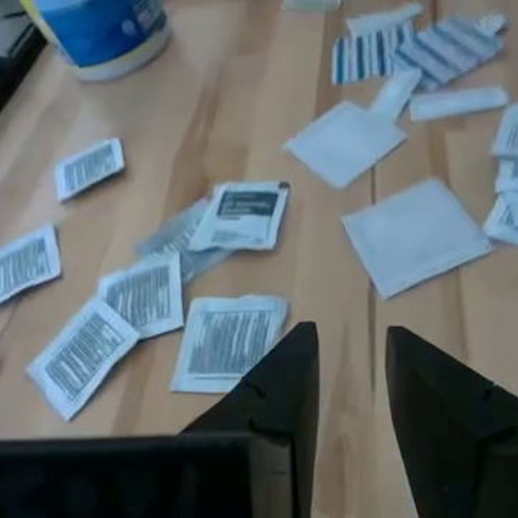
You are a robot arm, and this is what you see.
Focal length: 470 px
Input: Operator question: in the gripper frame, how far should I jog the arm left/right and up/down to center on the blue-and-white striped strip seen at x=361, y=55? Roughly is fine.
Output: right: 3 cm / up: 8 cm
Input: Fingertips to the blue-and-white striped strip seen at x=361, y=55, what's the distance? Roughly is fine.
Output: 31 cm
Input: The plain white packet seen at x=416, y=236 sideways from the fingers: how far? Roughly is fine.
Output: right: 5 cm
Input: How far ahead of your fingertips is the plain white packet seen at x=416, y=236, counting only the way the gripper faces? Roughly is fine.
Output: 15 cm
